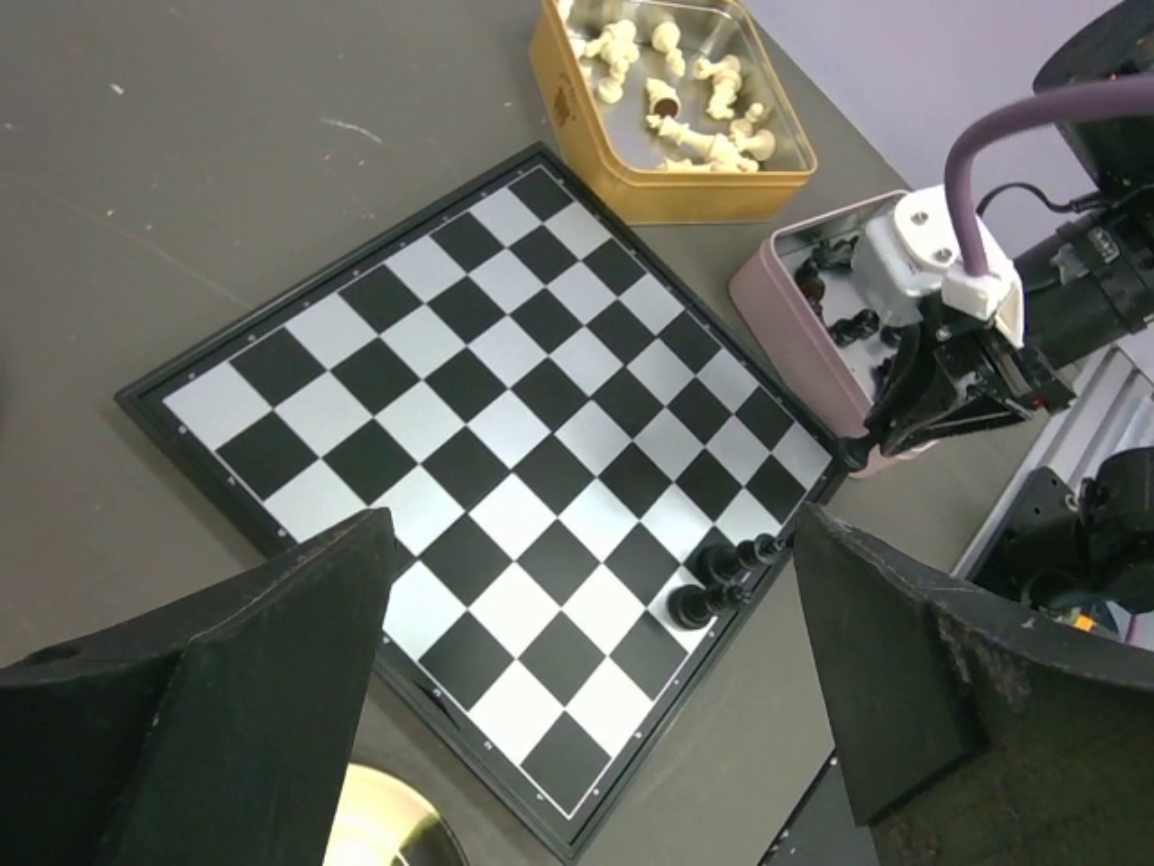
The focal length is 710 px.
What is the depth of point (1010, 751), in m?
0.070
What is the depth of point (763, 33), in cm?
68.9
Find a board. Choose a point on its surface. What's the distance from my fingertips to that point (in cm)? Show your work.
Where the fingertips would meet: at (590, 525), depth ≈ 14.9 cm
Board: at (502, 377), depth ≈ 41.4 cm
Forward = object depth - fingertip depth = 41.4 - 14.9 = 26.5 cm
Right of the fingertips ≈ -5.0 cm
Down from the fingertips ≈ -5.2 cm
Straight-line distance = √(forward² + right² + down²) = √(26.5² + (-5.0)² + (-5.2)²) = 27.5 cm
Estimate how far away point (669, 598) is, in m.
0.398
